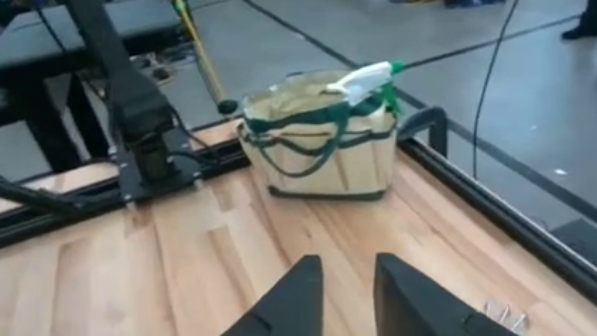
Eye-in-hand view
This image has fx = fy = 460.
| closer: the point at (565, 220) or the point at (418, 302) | point at (418, 302) |
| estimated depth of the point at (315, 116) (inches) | 21.9 |
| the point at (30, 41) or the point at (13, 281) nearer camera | point at (13, 281) |
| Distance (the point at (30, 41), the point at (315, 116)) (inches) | 35.6 |
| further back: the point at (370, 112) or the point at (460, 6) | point at (460, 6) |
